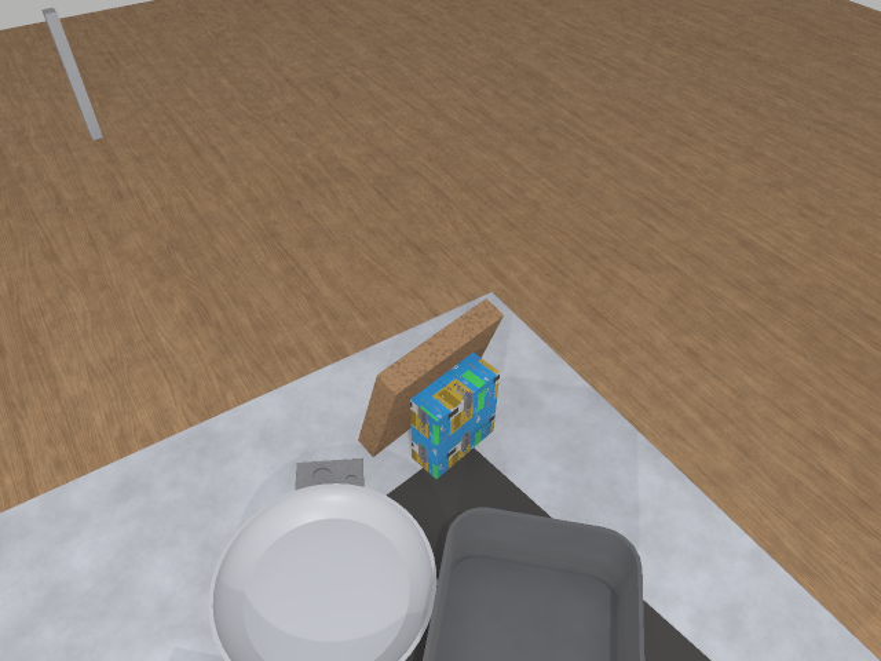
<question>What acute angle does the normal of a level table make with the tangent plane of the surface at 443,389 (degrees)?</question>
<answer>about 90 degrees</answer>
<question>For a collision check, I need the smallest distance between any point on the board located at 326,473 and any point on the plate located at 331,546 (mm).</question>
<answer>about 16 mm</answer>
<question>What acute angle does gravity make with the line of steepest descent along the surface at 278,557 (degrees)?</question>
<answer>about 90 degrees</answer>
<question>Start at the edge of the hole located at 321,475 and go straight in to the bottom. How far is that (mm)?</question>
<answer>about 5 mm</answer>
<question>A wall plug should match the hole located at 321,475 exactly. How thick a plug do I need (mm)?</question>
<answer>about 23 mm</answer>
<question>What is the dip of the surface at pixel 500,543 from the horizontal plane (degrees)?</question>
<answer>about 90 degrees</answer>
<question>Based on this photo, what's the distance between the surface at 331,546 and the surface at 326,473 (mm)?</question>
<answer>about 101 mm</answer>
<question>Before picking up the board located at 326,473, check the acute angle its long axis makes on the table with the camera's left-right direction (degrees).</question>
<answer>about 5 degrees</answer>
